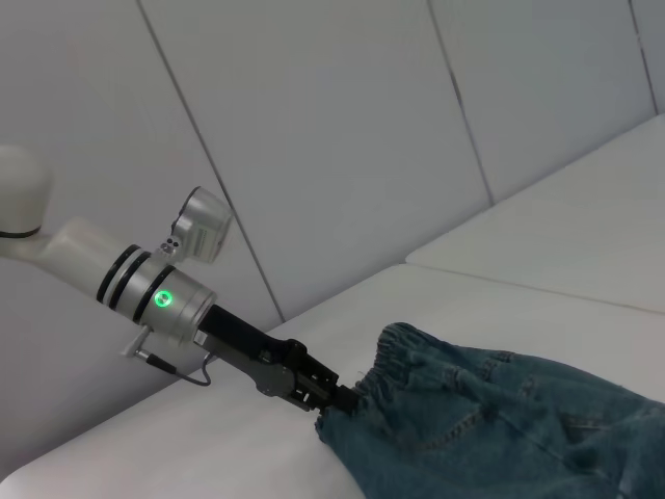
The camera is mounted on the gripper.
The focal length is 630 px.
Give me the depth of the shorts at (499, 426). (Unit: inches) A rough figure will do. 18 inches
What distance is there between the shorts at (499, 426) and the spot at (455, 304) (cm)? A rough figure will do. 28 centimeters
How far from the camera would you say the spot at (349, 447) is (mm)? 497 millimeters
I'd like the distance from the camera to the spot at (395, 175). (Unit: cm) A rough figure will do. 95 centimeters
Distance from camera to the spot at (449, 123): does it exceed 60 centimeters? yes
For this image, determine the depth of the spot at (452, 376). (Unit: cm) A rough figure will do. 52 centimeters
